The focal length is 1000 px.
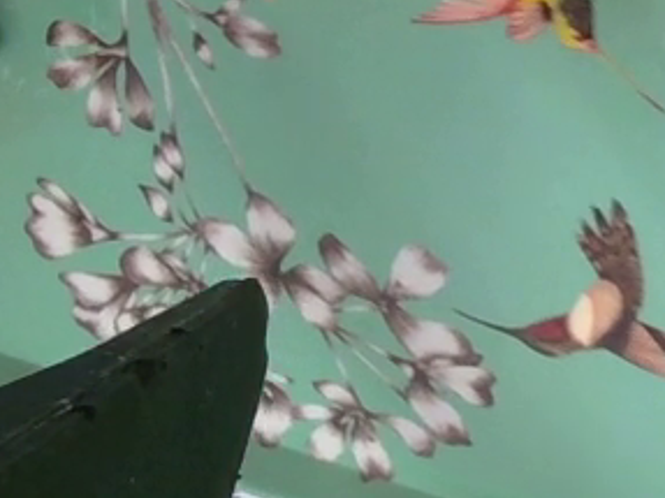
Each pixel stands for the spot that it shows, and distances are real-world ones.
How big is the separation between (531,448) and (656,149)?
117 mm

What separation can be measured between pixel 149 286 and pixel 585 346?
15.8 centimetres

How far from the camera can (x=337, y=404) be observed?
0.361 metres

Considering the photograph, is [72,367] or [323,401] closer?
[72,367]

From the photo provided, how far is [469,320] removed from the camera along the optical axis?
32.0 cm

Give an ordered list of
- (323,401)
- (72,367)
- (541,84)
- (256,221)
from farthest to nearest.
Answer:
1. (323,401)
2. (256,221)
3. (541,84)
4. (72,367)

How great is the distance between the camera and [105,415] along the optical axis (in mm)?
106

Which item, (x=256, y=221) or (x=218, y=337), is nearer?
(x=218, y=337)

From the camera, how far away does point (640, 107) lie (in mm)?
262

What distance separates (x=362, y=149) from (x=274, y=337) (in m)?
0.083

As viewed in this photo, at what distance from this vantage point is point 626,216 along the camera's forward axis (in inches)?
10.94

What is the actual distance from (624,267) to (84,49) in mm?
186

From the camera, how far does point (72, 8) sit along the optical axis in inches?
13.26

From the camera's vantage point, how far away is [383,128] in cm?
30.3

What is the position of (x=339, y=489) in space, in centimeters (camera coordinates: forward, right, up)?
(37.3, 0.5, -8.6)

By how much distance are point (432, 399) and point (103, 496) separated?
242mm

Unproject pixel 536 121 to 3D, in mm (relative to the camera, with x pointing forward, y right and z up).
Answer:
(279, 58, 36)

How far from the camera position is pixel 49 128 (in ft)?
1.194

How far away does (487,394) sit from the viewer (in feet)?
1.079

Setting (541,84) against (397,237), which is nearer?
(541,84)

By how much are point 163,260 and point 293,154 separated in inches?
2.83

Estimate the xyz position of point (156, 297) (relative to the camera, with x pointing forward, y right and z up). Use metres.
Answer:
(0.377, -0.059, -0.016)

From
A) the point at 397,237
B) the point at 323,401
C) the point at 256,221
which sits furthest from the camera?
the point at 323,401
